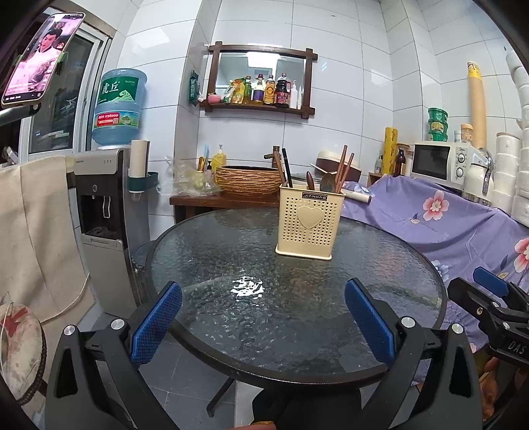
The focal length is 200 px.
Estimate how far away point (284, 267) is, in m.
0.417
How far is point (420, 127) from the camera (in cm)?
95.6
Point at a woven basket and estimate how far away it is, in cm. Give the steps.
Pixel: (248, 180)
Endpoints: (246, 196), (248, 166)
Size in the image = √((248 − 246)² + (196 − 166)²) = 30 px
Actual size ≈ 14.9 cm
Depth = focal length × actual size ÷ size in the image = 200 × 14.9 ÷ 30 = 99.3 cm
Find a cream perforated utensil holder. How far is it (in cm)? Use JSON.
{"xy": [309, 222], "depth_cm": 43.4}
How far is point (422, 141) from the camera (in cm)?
88.2
